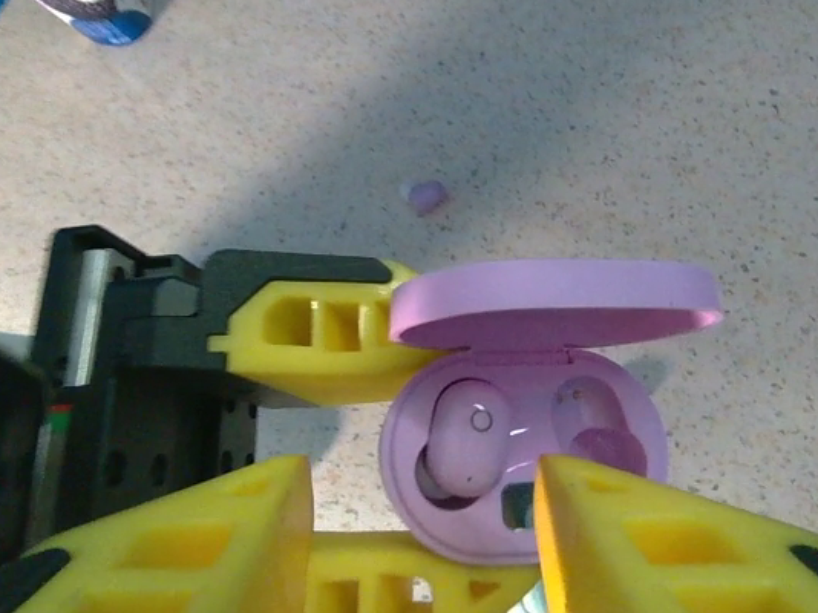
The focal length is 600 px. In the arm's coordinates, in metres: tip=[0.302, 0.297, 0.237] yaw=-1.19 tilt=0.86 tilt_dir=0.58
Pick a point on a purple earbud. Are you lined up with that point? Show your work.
Purple earbud: at (471, 425)
Where the gripper would land if lowered straight down: (446, 489)
Error right in the picture ≈ 0.004 m
Error up in the picture ≈ 0.011 m
Picture right, in the arm's axes = (cos(yaw), sin(yaw)) = (cos(-1.19), sin(-1.19)) = (0.372, -0.928)
Picture up, in the arm's axes = (-sin(yaw), cos(yaw)) = (0.928, 0.372)
Move = error right × picture right + error up × picture up = 0.004 × (0.372, -0.928) + 0.011 × (0.928, 0.372) = (0.012, 0.000) m
Target = tip + move = (0.302, 0.297) + (0.012, 0.000) = (0.314, 0.297) m
Length of the move = √(0.012² + 0.000²) = 0.012 m
Lined up (within 0.02 m)? 0.012 < 0.02, so yes
